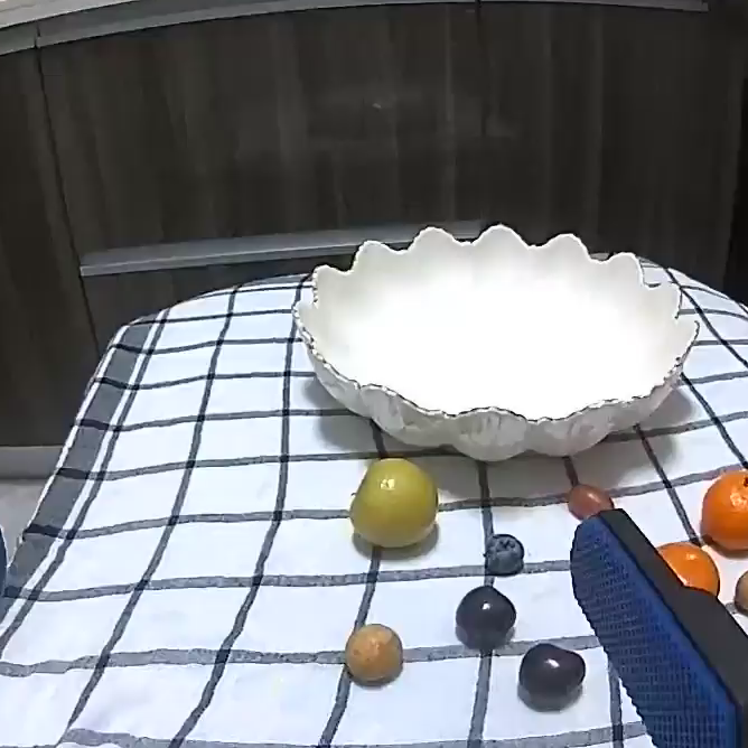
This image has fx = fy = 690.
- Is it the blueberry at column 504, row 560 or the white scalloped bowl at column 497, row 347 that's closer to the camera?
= blueberry
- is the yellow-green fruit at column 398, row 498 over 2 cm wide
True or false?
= True
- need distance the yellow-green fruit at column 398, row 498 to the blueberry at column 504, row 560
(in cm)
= 6.5
